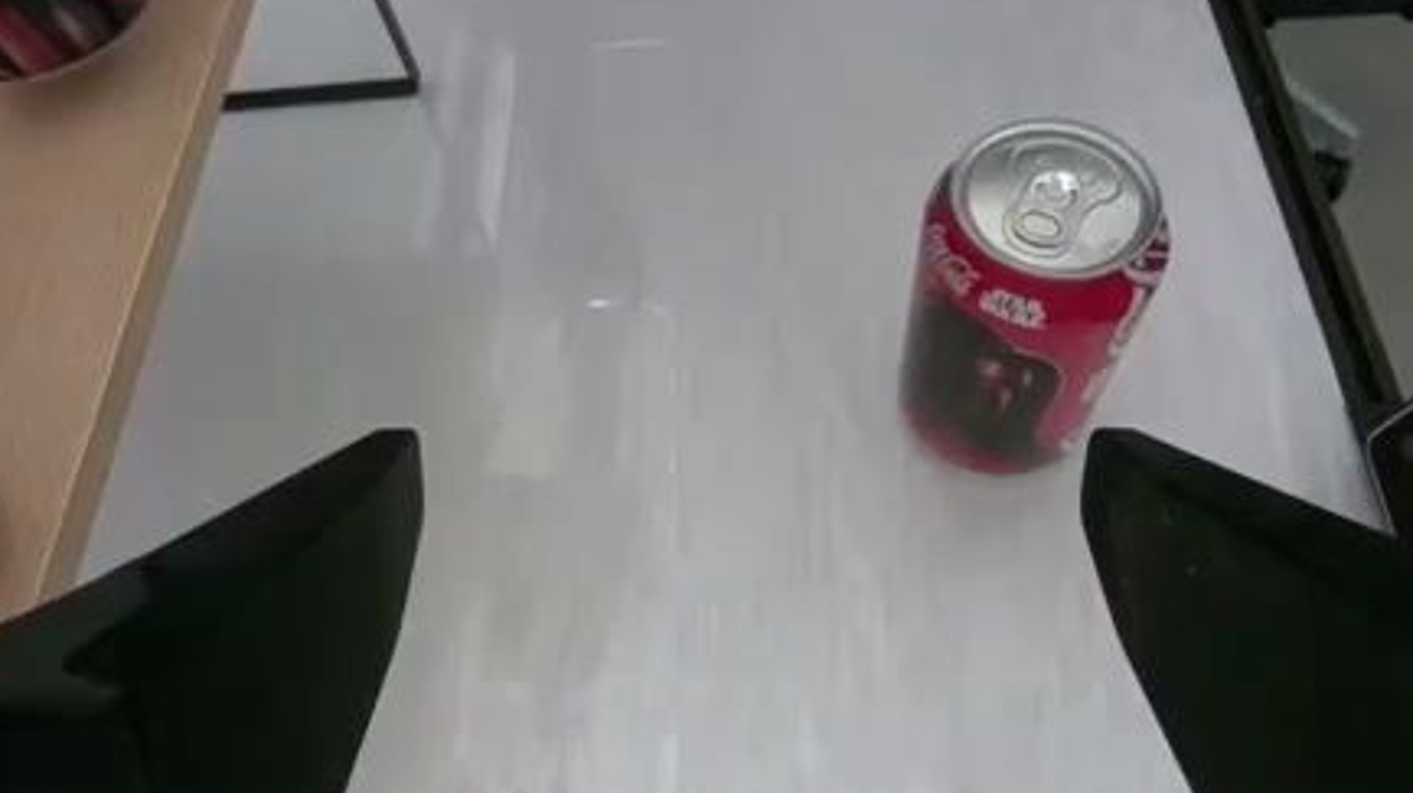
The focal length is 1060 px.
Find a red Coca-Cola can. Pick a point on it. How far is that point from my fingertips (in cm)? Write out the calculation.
Where the fingertips would meet: at (743, 472), depth ≈ 11.0 cm
Red Coca-Cola can: at (1045, 243), depth ≈ 27.3 cm
Ahead = object depth - fingertip depth = 27.3 - 11.0 = 16.3 cm
Right of the fingertips ≈ 9.4 cm
Down from the fingertips ≈ -3.1 cm
Distance = sqrt(ahead^2 + right^2 + down^2) = sqrt(16.3^2 + 9.4^2 + (-3.1)^2) = 19.1 cm
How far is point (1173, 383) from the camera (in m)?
0.375
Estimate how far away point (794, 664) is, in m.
0.341
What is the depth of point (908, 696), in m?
0.331
